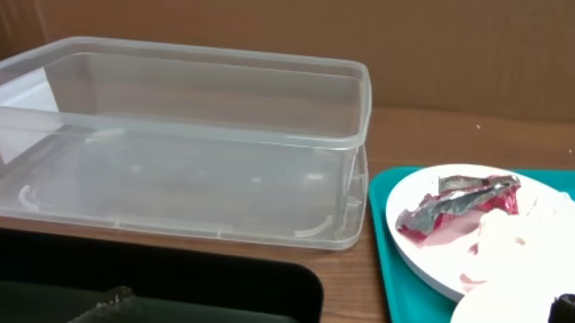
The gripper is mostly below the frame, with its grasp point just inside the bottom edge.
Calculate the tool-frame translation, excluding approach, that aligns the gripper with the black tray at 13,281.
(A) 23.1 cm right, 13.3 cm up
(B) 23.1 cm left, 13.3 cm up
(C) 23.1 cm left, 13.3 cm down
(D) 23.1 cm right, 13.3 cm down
(C) 23.1 cm left, 13.3 cm down
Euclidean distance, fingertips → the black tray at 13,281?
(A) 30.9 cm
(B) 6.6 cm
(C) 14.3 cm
(A) 30.9 cm
